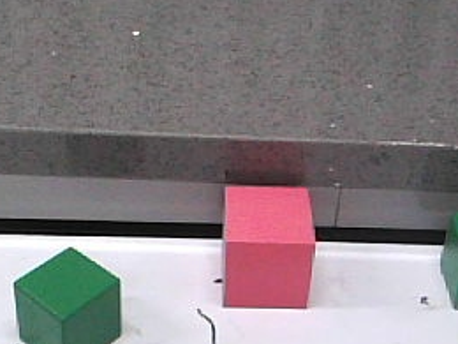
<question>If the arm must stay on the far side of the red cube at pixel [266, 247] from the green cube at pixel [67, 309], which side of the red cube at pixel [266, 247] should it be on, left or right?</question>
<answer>right</answer>
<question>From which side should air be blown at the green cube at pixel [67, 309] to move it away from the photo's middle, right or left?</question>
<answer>right</answer>
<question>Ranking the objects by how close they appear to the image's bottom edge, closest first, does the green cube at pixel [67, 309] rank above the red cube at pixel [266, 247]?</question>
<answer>yes</answer>
